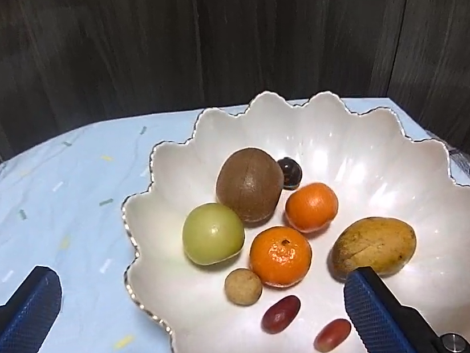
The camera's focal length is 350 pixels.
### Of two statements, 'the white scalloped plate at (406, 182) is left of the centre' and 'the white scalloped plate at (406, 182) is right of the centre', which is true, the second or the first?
the second

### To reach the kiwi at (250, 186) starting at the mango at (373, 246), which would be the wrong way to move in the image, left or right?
right

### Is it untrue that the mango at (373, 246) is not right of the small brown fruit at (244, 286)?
yes

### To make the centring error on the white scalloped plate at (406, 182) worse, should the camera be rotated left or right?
left

